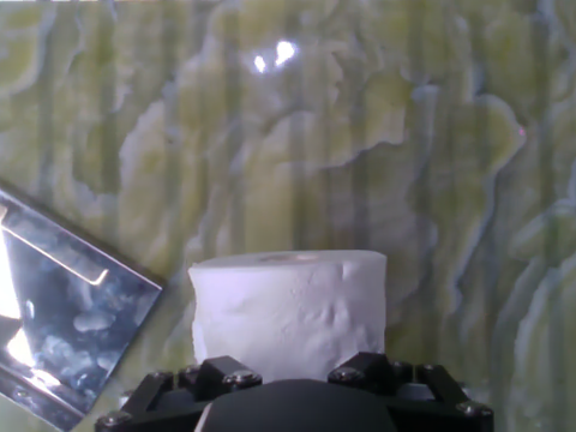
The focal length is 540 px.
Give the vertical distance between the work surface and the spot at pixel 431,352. 0.0 centimeters
